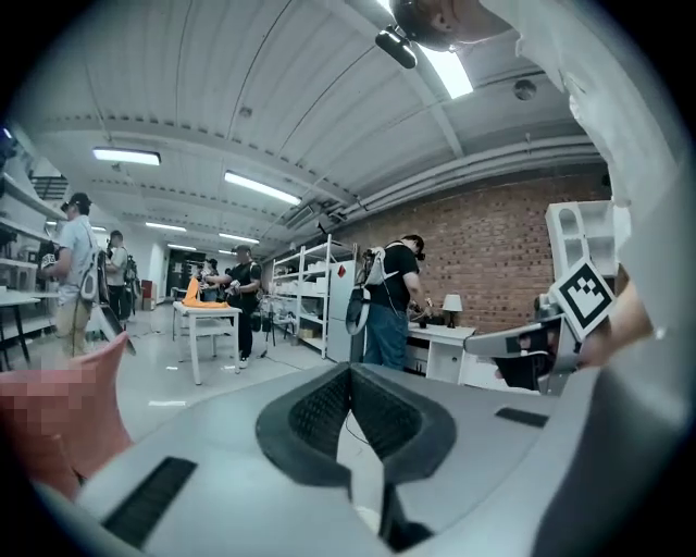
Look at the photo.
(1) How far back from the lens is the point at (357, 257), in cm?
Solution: That's 305.6 cm.
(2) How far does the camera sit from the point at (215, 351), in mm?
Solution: It's about 1965 mm away.
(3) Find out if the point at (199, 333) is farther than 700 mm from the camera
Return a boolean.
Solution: true
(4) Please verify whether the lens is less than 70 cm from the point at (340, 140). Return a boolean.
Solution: false
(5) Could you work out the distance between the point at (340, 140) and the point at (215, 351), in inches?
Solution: About 134.6 in apart.
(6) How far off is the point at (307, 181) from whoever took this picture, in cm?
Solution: Approximately 228.9 cm.
